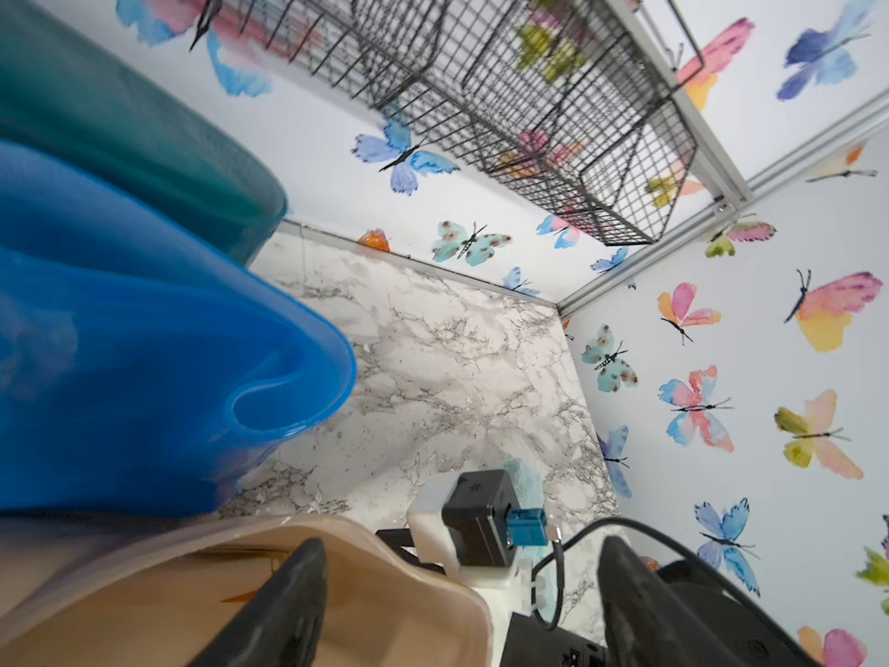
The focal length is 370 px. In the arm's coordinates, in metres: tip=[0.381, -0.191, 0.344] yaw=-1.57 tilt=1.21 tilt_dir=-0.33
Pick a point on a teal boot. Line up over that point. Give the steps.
Teal boot: at (63, 104)
Going straight down, the gripper lands at: (193, 600)
Gap right in the picture: about -0.133 m
Gap up in the picture: about 0.125 m
Picture right, in the arm's axes = (cos(yaw), sin(yaw)) = (cos(-1.57), sin(-1.57)) = (0.001, -1.000)
Picture up, in the arm's axes = (-sin(yaw), cos(yaw)) = (1.000, 0.001)
Move = gap right * picture right + gap up * picture up = -0.133 * (0.001, -1.000) + 0.125 * (1.000, 0.001) = (0.125, 0.133) m
Target = tip + move = (0.381, -0.191) + (0.125, 0.133) = (0.506, -0.058) m
Distance to move = sqrt(0.125^2 + 0.133^2) = 0.183 m
Lined up to begin with (within 0.02 m)? 0.183 >= 0.02, so no
